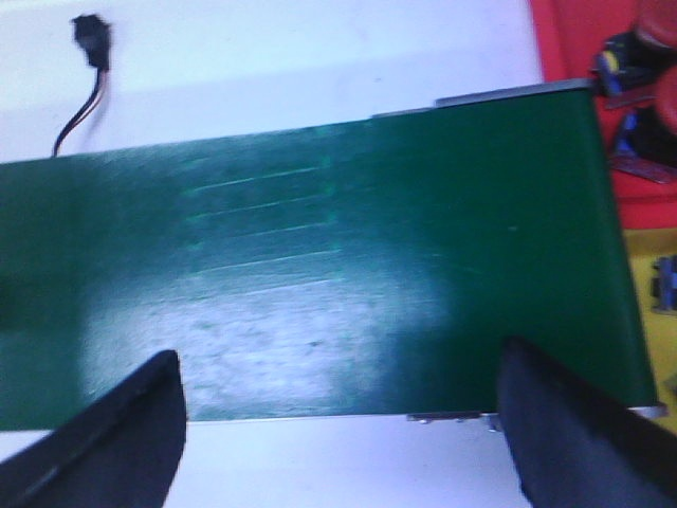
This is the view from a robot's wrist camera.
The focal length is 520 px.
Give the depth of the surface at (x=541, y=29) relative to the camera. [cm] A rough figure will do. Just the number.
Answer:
31
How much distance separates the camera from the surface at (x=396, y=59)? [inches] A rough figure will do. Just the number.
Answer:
14
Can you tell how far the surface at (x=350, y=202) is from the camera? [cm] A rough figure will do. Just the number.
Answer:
26
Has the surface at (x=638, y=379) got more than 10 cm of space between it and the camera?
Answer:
yep
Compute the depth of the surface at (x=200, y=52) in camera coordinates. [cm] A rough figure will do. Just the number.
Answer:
37
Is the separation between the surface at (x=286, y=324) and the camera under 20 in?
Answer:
yep
